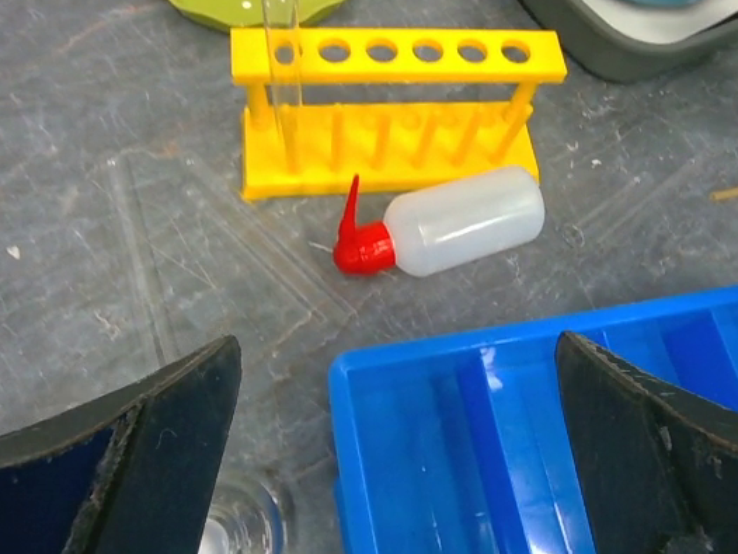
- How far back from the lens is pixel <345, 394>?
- 287 mm
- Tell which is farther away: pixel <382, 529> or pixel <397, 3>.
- pixel <397, 3>
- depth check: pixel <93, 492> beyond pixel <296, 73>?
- no
